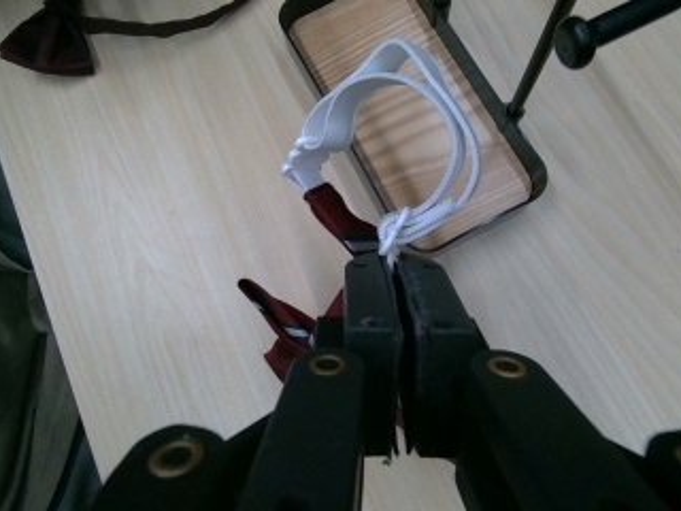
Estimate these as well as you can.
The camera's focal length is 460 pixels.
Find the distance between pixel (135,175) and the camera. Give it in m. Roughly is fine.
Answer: Estimated at 0.33 m.
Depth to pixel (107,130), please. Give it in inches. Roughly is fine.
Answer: It's 13 in away.
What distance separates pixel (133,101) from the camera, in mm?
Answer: That's 338 mm.
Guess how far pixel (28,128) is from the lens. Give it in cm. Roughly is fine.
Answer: The camera is 34 cm from pixel (28,128).
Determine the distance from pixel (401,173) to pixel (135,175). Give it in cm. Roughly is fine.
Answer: It comes to 19 cm.
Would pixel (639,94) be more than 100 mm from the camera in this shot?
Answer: Yes.
